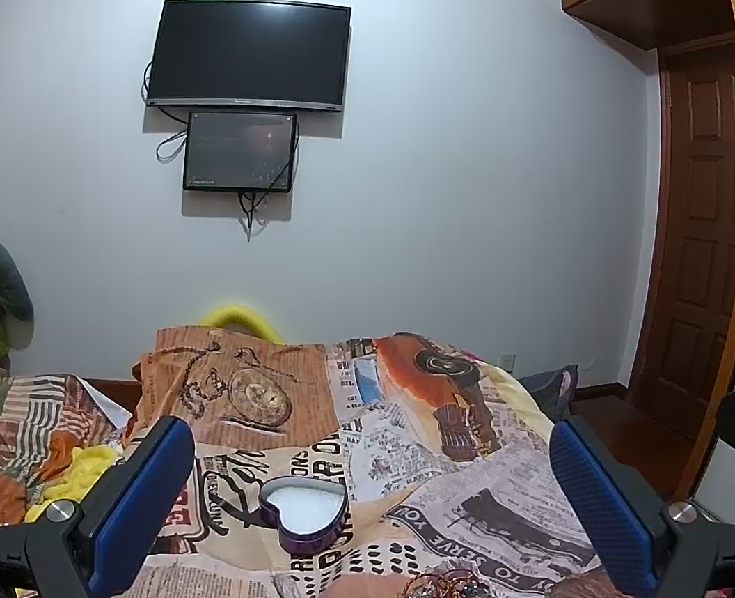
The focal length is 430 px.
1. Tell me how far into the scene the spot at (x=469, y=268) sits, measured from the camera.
5.9 feet
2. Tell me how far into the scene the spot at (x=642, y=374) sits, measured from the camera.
6.5 feet
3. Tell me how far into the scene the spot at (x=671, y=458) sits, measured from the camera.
5.0 feet
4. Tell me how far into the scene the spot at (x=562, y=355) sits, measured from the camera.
6.7 feet
